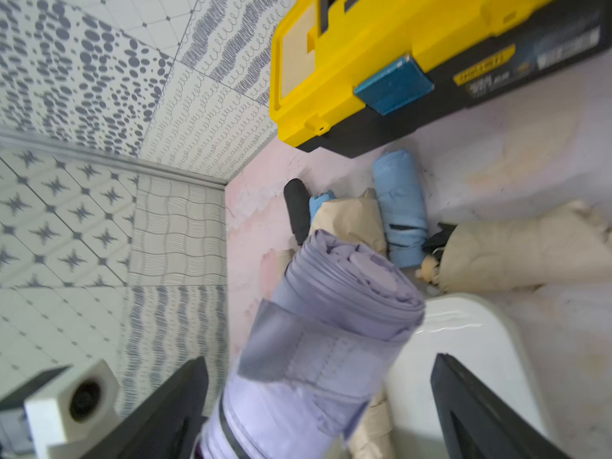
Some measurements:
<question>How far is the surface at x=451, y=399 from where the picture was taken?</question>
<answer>8.1 cm</answer>
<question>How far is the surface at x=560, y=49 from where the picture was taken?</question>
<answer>22.9 cm</answer>
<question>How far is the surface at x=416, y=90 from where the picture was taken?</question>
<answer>26.6 cm</answer>
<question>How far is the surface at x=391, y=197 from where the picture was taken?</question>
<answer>35.9 cm</answer>
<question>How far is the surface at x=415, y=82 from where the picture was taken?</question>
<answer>25.6 cm</answer>
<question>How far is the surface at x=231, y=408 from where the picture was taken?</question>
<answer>12.4 cm</answer>
